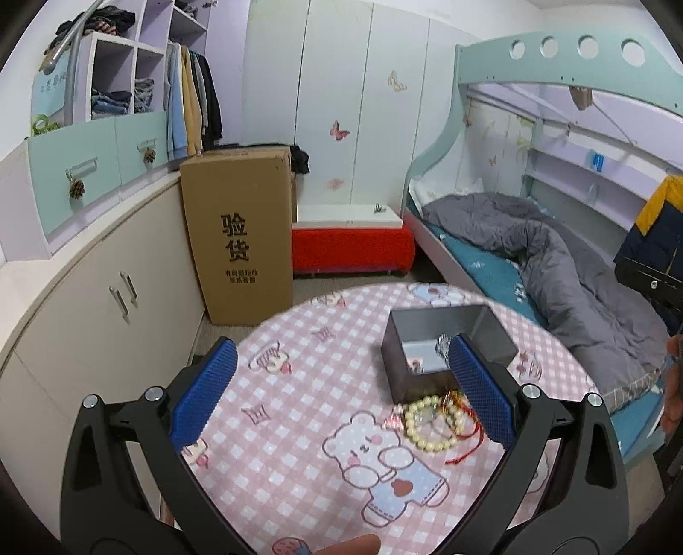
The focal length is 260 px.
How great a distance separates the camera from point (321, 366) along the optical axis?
11.88 inches

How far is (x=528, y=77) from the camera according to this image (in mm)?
771

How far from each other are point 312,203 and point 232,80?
38.37 inches

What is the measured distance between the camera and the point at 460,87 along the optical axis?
4.526ft

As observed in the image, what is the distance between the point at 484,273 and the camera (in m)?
1.050

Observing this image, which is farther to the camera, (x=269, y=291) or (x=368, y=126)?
(x=368, y=126)

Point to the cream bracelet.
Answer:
(429, 427)

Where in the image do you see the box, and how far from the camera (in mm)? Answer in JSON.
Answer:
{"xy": [439, 354], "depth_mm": 322}

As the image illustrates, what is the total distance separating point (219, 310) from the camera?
1.199m

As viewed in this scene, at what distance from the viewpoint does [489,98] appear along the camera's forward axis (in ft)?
4.706

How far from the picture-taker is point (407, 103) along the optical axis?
1454mm

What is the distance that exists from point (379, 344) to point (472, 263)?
95.7 cm

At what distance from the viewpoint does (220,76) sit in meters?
1.112

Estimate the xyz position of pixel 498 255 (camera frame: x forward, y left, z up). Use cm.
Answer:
(119.9, -80.0, 4.2)

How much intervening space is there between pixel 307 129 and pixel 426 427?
5.334 feet

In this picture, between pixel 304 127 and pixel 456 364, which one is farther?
pixel 304 127

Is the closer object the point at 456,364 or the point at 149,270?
the point at 456,364

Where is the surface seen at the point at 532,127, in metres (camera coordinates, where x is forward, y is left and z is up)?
(1.585, -1.596, 1.149)

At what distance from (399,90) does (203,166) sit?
128.5cm
